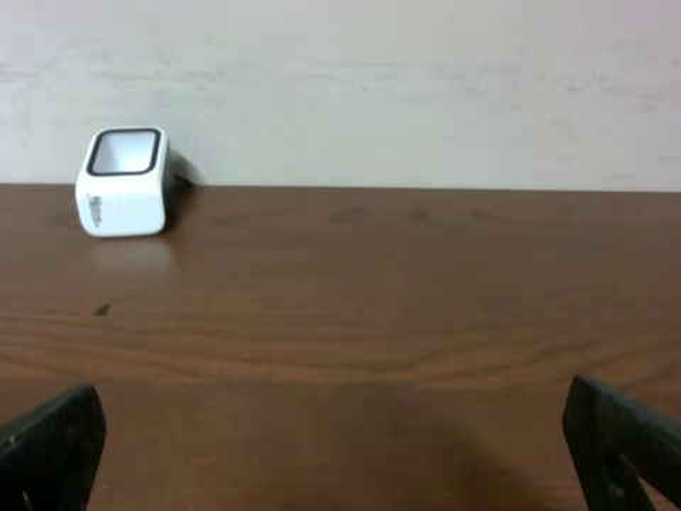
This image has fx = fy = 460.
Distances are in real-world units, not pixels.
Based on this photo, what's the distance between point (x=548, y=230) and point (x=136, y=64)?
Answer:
20.2 inches
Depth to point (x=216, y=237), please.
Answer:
19.3 inches
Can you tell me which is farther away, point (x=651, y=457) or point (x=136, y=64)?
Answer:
Point (x=136, y=64)
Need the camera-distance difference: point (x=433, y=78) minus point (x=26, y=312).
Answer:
6.8 inches
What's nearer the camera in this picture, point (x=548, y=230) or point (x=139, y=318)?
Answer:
Point (x=139, y=318)
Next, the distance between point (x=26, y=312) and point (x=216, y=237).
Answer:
7.4 inches
